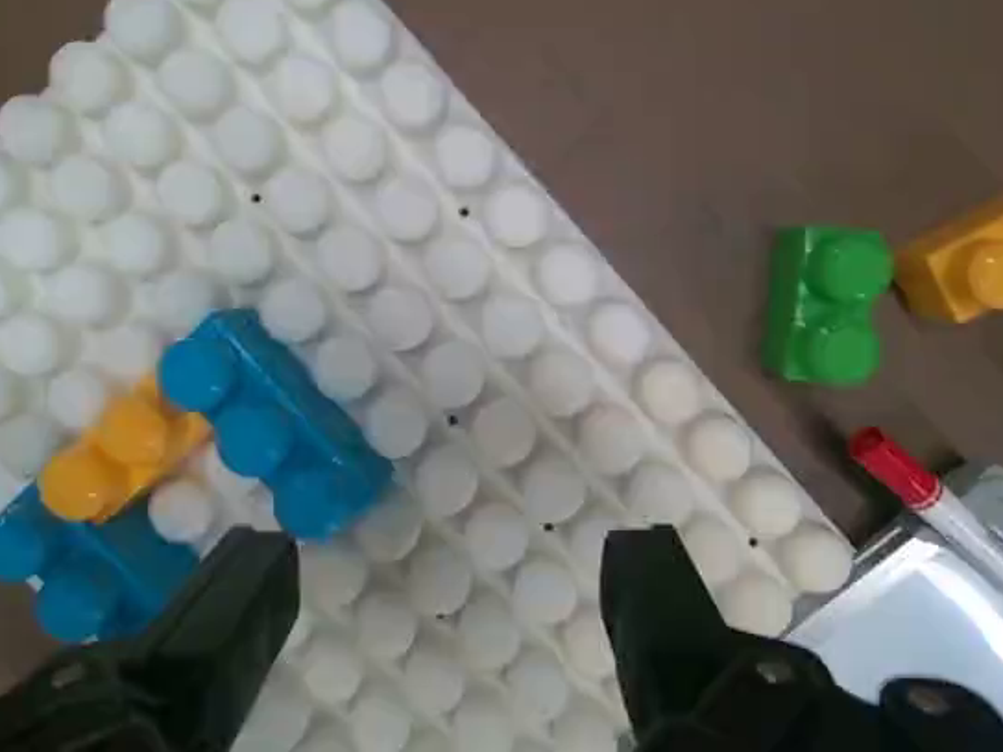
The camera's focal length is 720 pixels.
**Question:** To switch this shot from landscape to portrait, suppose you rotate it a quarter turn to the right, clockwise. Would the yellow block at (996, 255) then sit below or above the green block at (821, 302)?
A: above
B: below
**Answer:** B

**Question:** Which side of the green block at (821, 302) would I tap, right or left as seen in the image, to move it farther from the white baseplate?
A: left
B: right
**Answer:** A

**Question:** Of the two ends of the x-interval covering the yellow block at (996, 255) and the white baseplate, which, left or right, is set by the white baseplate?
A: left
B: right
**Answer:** A

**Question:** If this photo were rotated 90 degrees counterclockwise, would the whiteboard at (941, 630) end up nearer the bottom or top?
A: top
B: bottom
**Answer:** A

